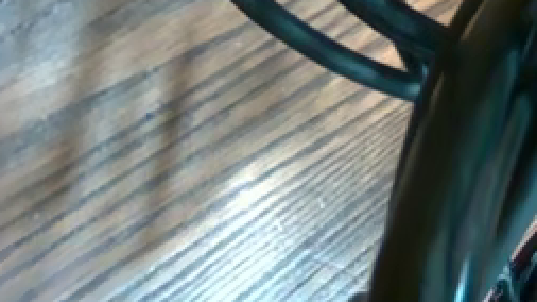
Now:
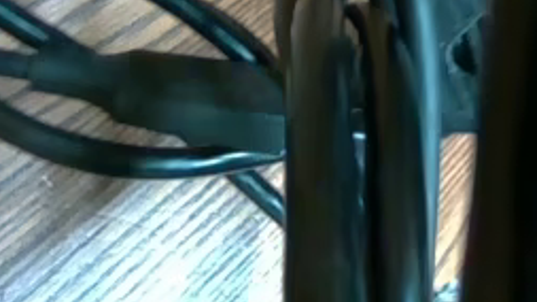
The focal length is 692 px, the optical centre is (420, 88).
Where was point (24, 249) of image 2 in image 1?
[257, 284]
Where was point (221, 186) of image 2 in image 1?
hidden
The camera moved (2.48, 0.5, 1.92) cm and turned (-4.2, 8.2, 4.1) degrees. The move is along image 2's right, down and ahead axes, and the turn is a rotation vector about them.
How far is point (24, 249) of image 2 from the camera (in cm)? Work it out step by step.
Match in image 1: (257, 284)
Lens distortion: small
With the camera's turn undone = (257, 284) rotated by (4.2, -8.2, -4.1) degrees = (166, 252)
Parallax in x = 166 - 24 = 142 px
Pixels from centre = 166 - 420 = -254 px
Depth = (focal length × move right - pixels from centre × move ahead) / parallax = (692 × 2.48 - (-254) × 1.92) / 142 = (1716.16 - (-487.68)) / 142 = 2203.84 / 142 = 15.5 cm
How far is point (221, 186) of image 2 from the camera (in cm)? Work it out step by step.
Match in image 1: hidden, so can't triangulate
Estimated depth ≈ 18.4 cm
